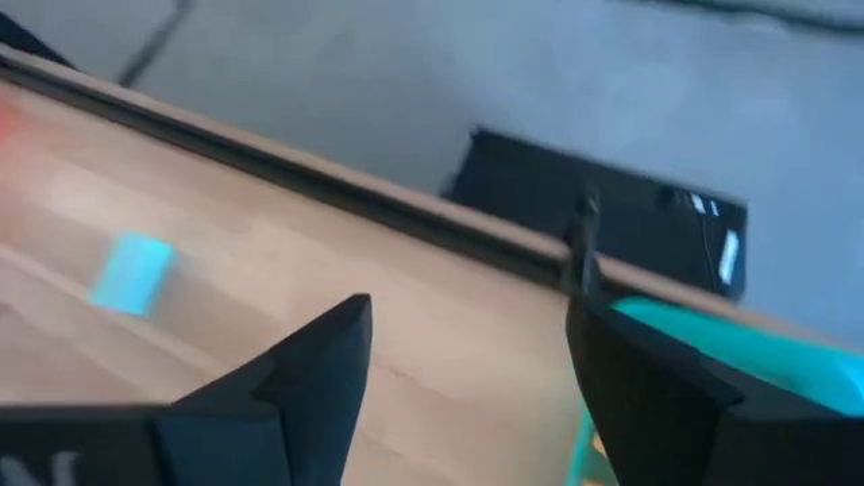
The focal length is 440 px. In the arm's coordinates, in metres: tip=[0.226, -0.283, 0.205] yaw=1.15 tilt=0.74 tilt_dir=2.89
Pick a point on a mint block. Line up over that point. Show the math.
Mint block: at (130, 274)
Where the gripper would land: (493, 379)
Offset right in the picture ≈ -0.285 m
Offset up in the picture ≈ 0.078 m
Picture right, in the arm's axes = (cos(yaw), sin(yaw)) = (cos(1.15), sin(1.15)) = (0.408, 0.913)
Picture up, in the arm's axes = (-sin(yaw), cos(yaw)) = (-0.913, 0.408)
Move = offset right · picture right + offset up · picture up = -0.285 · (0.408, 0.913) + 0.078 · (-0.913, 0.408) = (-0.187, -0.228) m
New position = tip + move = (0.226, -0.283) + (-0.187, -0.228) = (0.039, -0.511) m
Distance to move = √((-0.187)² + (-0.228)²) = 0.295 m
Lined up before moving (within 0.02 m)? 0.295 ≥ 0.02, so no
